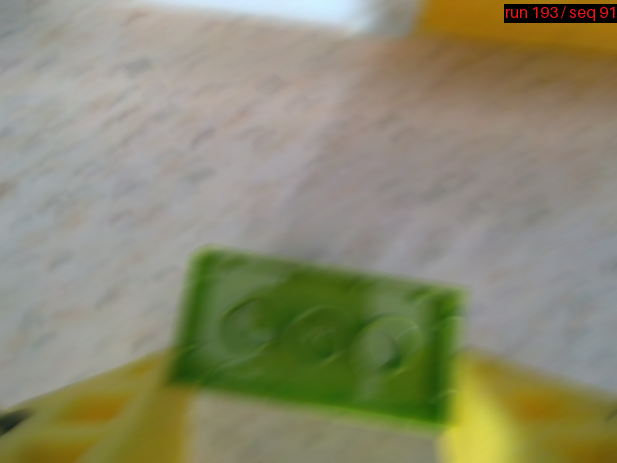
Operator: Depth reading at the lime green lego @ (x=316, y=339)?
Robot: approximately 8.8cm
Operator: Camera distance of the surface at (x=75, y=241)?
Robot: approximately 10.5cm
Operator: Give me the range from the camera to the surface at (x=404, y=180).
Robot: approximately 11.3cm
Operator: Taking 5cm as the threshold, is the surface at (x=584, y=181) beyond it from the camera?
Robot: yes
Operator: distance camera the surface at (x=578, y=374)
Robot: approximately 10.8cm
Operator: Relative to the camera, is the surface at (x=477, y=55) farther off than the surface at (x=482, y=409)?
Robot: yes
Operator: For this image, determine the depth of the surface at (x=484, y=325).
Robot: approximately 10.9cm
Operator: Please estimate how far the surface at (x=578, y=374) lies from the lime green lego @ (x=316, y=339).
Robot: approximately 8.1cm
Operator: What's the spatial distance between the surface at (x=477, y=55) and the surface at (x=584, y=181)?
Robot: approximately 5.2cm
